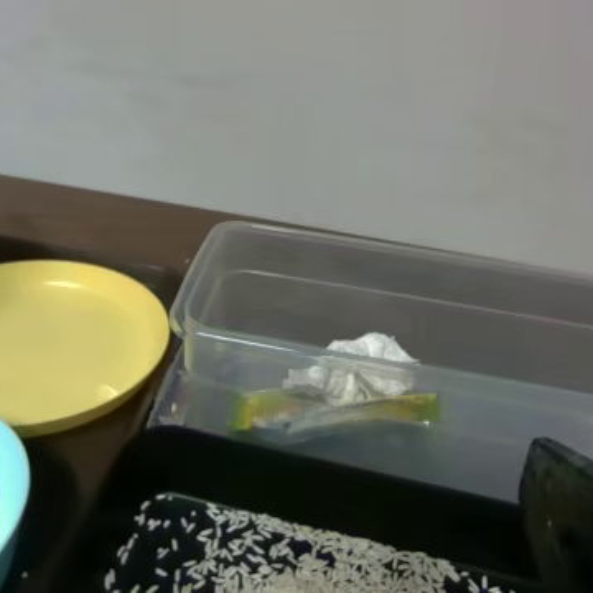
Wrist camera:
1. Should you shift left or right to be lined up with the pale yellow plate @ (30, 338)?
left
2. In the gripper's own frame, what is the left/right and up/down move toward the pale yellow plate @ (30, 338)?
left 6.1 in and down 4.5 in
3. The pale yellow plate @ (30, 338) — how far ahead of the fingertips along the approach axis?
about 10.1 in
